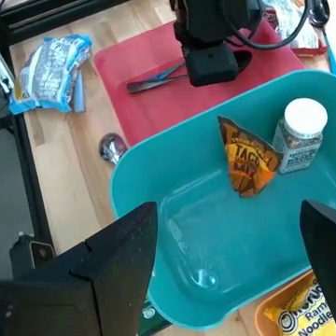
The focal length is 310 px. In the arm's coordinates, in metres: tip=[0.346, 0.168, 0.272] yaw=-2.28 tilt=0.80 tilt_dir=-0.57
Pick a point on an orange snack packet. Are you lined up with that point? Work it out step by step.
Orange snack packet: at (247, 167)
Spot straight below the gripper: (249, 278)
Offset right in the picture ≈ 0.006 m
Offset up in the picture ≈ 0.119 m
Picture right, in the arm's axes = (cos(yaw), sin(yaw)) = (cos(-2.28), sin(-2.28)) = (-0.651, -0.759)
Picture up, in the arm's axes = (-sin(yaw), cos(yaw)) = (0.759, -0.651)
Move = offset right × picture right + offset up × picture up = 0.006 × (-0.651, -0.759) + 0.119 × (0.759, -0.651) = (0.086, -0.082) m
Target = tip + move = (0.346, 0.168) + (0.086, -0.082) = (0.432, 0.086) m
Length of the move = √(0.086² + (-0.082)²) = 0.119 m
Lined up (within 0.02 m)? 0.119 ≥ 0.02, so no
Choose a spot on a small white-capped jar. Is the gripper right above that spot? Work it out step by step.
Small white-capped jar: at (301, 135)
Spot straight below the gripper: (249, 278)
Offset right in the picture ≈ 0.065 m
Offset up in the picture ≈ 0.135 m
Picture right, in the arm's axes = (cos(yaw), sin(yaw)) = (cos(-2.28), sin(-2.28)) = (-0.651, -0.759)
Picture up, in the arm's axes = (-sin(yaw), cos(yaw)) = (0.759, -0.651)
Move = offset right × picture right + offset up × picture up = 0.065 × (-0.651, -0.759) + 0.135 × (0.759, -0.651) = (0.060, -0.137) m
Target = tip + move = (0.346, 0.168) + (0.060, -0.137) = (0.406, 0.031) m
Length of the move = √(0.060² + (-0.137)²) = 0.150 m
Lined up (within 0.02 m)? 0.150 ≥ 0.02, so no
